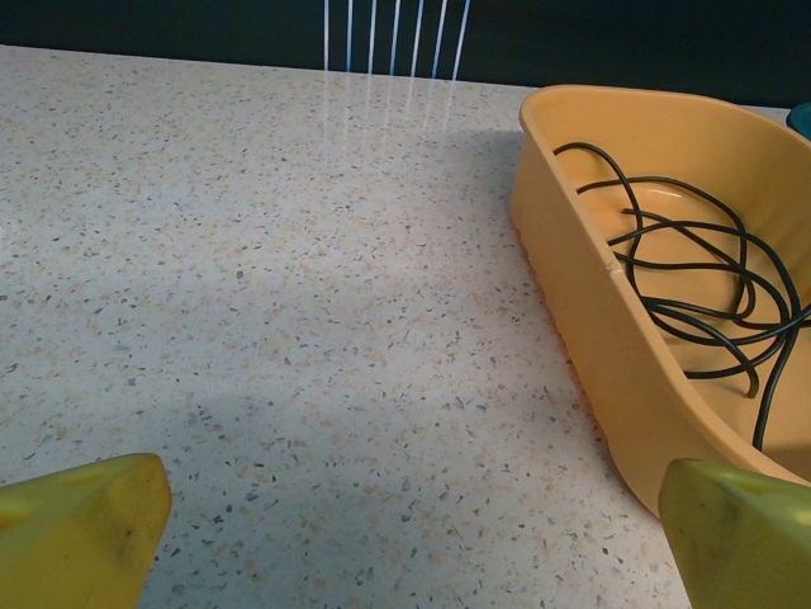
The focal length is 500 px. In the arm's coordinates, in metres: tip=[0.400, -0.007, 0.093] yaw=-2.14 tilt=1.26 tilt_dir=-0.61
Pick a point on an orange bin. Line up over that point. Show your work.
Orange bin: at (596, 330)
Going straight down, the gripper lands at: (377, 602)
Gap right in the image ≈ 0.075 m
Gap up in the image ≈ 0.085 m
Image right, in the arm's axes = (cos(yaw), sin(yaw)) = (cos(-2.14), sin(-2.14)) = (-0.539, -0.842)
Image up, in the arm's axes = (-sin(yaw), cos(yaw)) = (0.842, -0.539)
Move = gap right * image right + gap up * image up = 0.075 * (-0.539, -0.842) + 0.085 * (0.842, -0.539) = (0.031, -0.109) m
Goal = tip + move = (0.400, -0.007) + (0.031, -0.109) = (0.431, -0.116) m
Distance to move = sqrt(0.031^2 + (-0.109)^2) = 0.113 m
Lined up before moving (within 0.02 m)? 0.113 >= 0.02, so no
